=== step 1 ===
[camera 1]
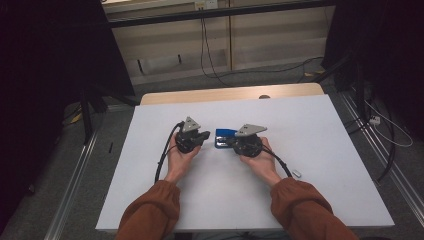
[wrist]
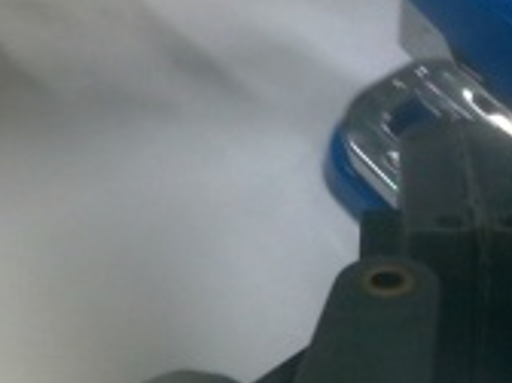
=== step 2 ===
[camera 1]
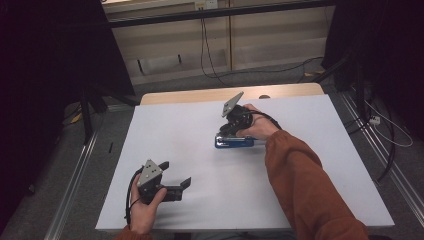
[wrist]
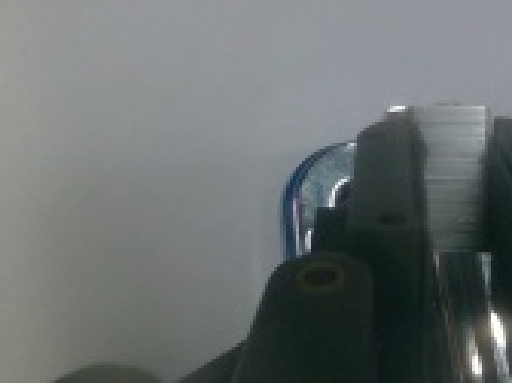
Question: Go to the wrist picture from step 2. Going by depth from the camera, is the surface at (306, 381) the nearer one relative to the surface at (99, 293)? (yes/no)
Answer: Yes

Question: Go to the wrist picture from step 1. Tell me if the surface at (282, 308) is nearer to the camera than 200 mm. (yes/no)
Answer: Yes

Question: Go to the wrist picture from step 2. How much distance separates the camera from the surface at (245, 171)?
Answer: 164 mm

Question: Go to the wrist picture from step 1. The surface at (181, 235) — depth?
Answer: 148 mm

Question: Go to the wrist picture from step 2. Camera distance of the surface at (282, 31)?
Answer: 175 mm

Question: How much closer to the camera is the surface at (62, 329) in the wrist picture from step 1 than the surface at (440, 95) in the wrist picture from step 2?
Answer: 24 mm

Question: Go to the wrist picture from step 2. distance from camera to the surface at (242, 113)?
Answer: 169 mm

